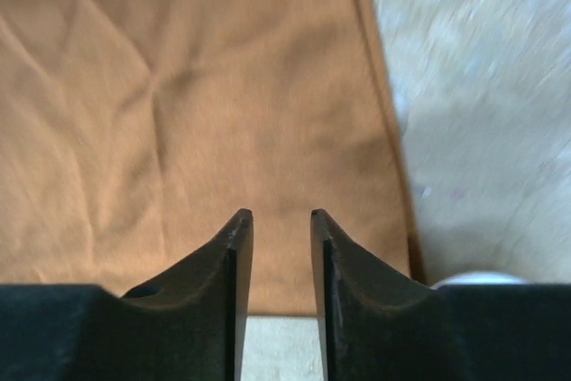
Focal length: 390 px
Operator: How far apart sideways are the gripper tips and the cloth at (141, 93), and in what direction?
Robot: Around 2.8 inches to the left.
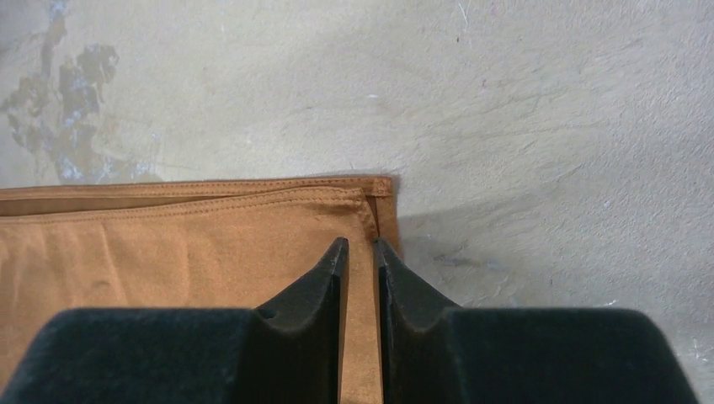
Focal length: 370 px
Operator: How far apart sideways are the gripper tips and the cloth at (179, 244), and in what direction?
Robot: Around 4.1 inches to the left.
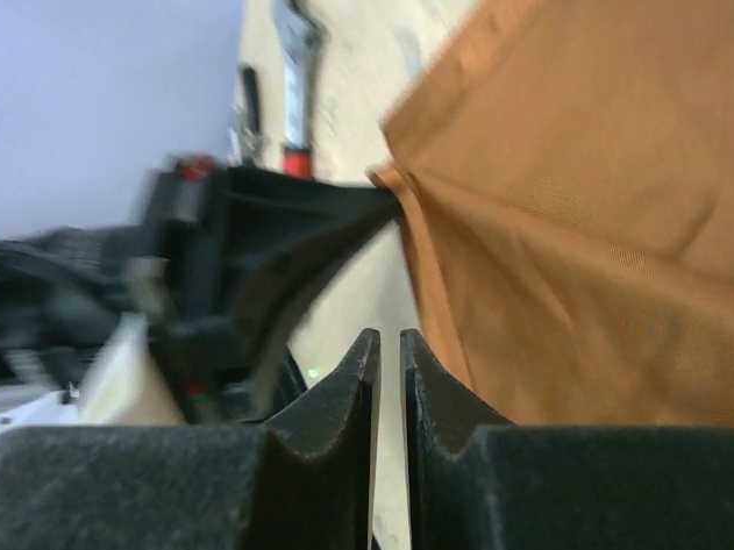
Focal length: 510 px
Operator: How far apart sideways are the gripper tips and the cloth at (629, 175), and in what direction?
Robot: Around 2.9 inches to the right.
